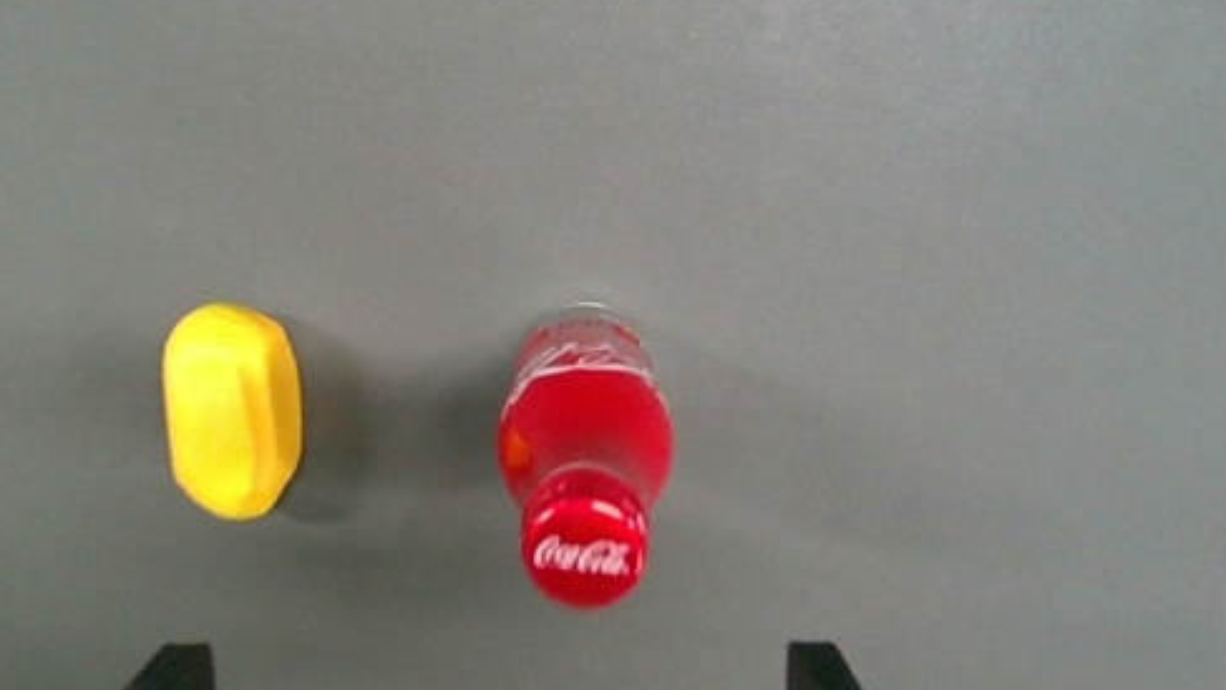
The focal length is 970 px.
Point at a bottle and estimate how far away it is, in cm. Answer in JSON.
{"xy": [585, 426], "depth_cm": 23.8}
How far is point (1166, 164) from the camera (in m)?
0.36
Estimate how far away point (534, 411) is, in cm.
25.2
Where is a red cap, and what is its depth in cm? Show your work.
Pixel: (585, 530)
Edges: (585, 469), (585, 605)
Size in pixels = 605 − 469 = 136 px
Actual size ≈ 2.8 cm
Depth = focal length × actual size / size in pixels = 970 × 2.8 / 136 = 20.0 cm
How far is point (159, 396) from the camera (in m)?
0.38
